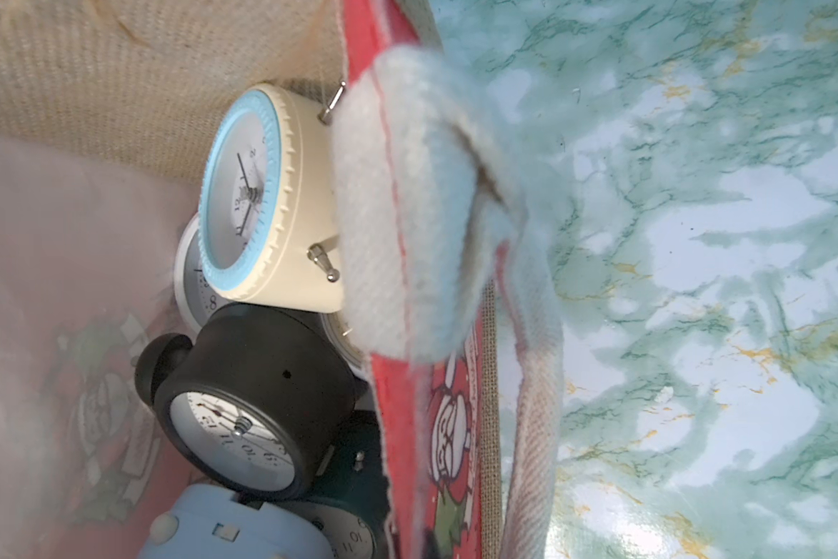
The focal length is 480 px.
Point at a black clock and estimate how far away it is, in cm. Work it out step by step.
Position in the image: (253, 393)
Endpoints: (205, 323), (314, 476)
Size in pixels = √((314 − 205)² + (476 − 323)²) = 188 px
True size ≈ 8.5 cm
Depth = focal length × true size ÷ size in pixels = 480 × 8.5 ÷ 188 = 21.7 cm
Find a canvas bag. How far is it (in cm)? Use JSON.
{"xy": [72, 12], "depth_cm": 10.8}
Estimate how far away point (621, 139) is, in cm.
27.8
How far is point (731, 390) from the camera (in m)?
0.26
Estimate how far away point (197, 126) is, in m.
0.20
